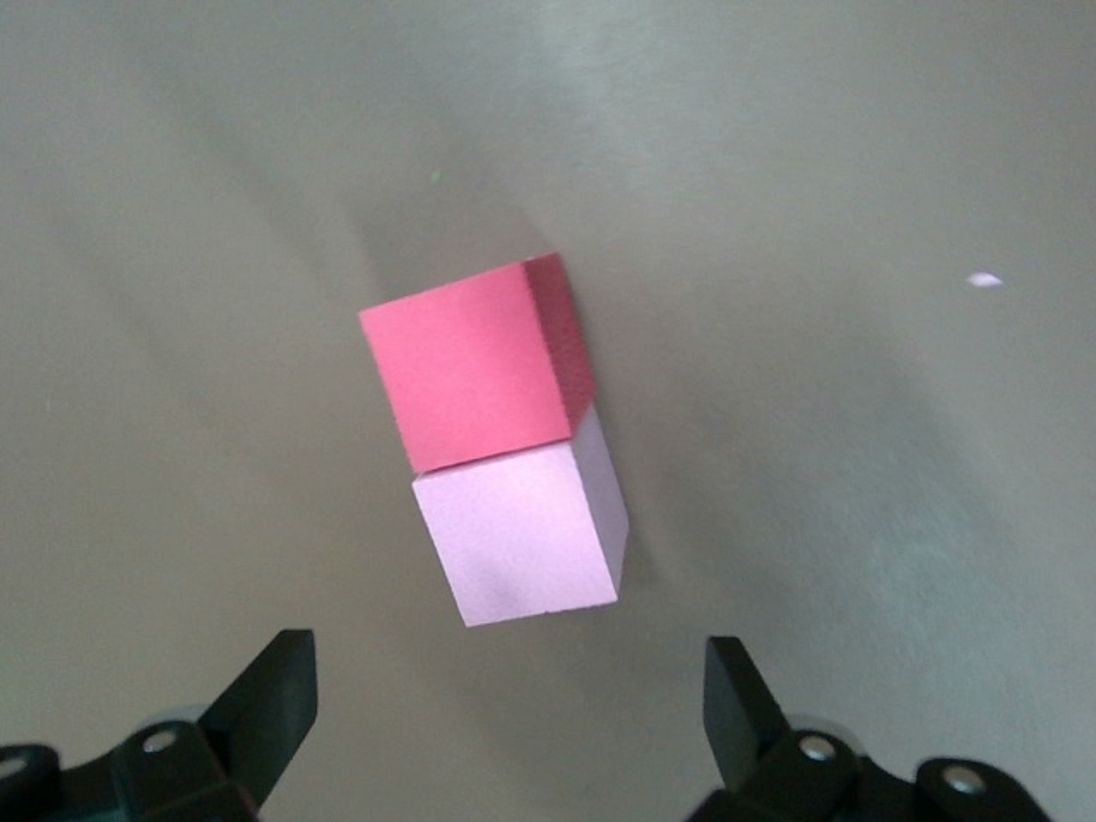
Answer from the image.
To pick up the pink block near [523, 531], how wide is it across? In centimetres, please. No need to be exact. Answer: In reality, the pink block near [523, 531] is 8 cm wide.
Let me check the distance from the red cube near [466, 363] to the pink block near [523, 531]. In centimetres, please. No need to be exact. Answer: A string stretched from the red cube near [466, 363] to the pink block near [523, 531] would measure 6 cm.
